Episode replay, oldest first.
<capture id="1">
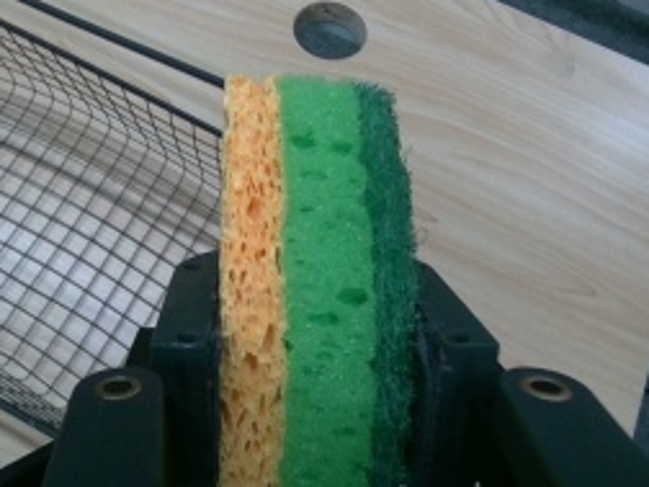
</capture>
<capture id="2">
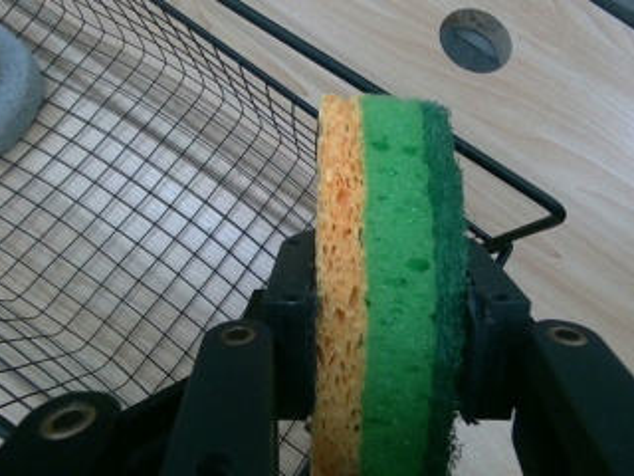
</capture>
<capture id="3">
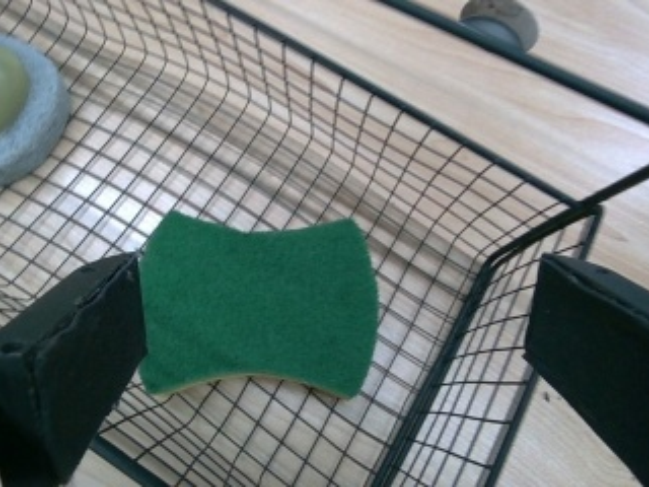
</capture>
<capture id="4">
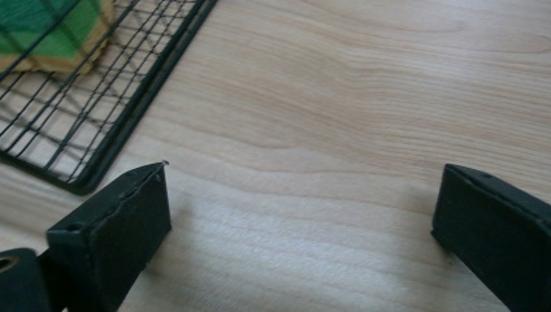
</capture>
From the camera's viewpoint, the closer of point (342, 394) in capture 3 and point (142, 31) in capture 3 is point (342, 394) in capture 3.
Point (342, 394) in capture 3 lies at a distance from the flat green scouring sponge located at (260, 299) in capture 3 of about 49 mm.
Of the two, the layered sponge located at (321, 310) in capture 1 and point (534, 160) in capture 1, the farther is point (534, 160) in capture 1.
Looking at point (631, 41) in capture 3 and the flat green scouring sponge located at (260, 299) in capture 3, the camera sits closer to the flat green scouring sponge located at (260, 299) in capture 3.
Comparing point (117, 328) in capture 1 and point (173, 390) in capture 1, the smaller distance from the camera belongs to point (173, 390) in capture 1.
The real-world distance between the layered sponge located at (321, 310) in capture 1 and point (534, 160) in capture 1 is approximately 324 mm.
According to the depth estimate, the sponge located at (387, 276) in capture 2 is 74 mm from the camera.
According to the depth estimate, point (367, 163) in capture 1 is 83 mm from the camera.
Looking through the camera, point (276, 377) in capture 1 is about 74 mm away.
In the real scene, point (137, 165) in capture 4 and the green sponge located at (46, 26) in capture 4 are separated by 64 mm, point to point.
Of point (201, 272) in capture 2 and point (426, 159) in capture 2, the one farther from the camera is point (201, 272) in capture 2.
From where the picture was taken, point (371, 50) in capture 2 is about 266 mm away.
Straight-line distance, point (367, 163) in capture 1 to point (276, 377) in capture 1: 33 mm.
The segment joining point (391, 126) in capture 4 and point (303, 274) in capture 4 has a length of 68 mm.
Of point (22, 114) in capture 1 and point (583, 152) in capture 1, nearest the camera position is point (22, 114) in capture 1.
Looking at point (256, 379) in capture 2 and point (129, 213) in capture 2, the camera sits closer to point (256, 379) in capture 2.
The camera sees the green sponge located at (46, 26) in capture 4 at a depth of 108 mm.
